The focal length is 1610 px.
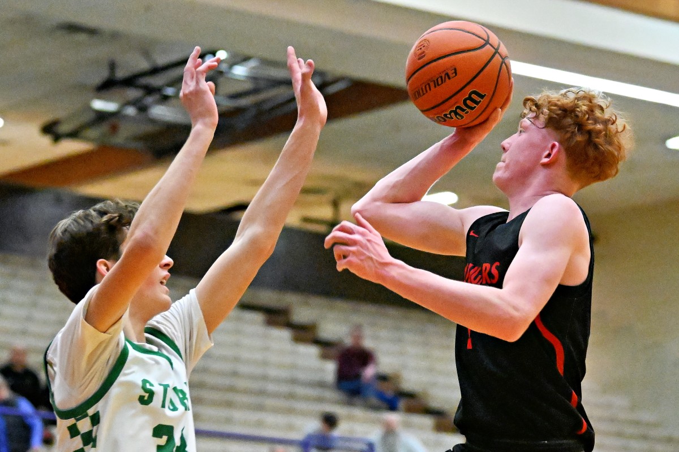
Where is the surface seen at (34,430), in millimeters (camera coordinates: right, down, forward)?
(-2546, 1714, 13441)

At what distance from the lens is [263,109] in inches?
736

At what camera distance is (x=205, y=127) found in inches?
162

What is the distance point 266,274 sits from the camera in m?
25.7

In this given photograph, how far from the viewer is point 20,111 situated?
20587mm

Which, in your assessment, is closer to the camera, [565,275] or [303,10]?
[565,275]

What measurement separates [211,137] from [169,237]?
0.49 meters

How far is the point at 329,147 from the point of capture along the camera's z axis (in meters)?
22.2

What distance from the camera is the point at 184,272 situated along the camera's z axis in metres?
23.6

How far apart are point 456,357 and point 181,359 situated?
780 millimetres

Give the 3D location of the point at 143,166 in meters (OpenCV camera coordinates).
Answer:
(-2.55, -0.78, 20.89)

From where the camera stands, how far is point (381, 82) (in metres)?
14.8

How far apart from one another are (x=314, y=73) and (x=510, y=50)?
404 cm

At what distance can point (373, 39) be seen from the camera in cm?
1195

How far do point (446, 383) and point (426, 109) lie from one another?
22655 mm

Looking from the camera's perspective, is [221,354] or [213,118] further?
[221,354]

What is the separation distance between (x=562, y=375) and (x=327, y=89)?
13.5 m

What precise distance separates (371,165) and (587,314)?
64.6 ft

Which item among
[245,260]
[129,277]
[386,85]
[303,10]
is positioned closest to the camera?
[129,277]

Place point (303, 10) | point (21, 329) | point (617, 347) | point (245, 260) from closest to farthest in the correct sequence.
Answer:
point (245, 260) < point (303, 10) < point (21, 329) < point (617, 347)

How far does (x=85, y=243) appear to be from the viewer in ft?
13.8

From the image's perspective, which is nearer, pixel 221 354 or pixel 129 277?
pixel 129 277

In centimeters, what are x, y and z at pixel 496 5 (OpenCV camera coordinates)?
(115, -162, 1181)
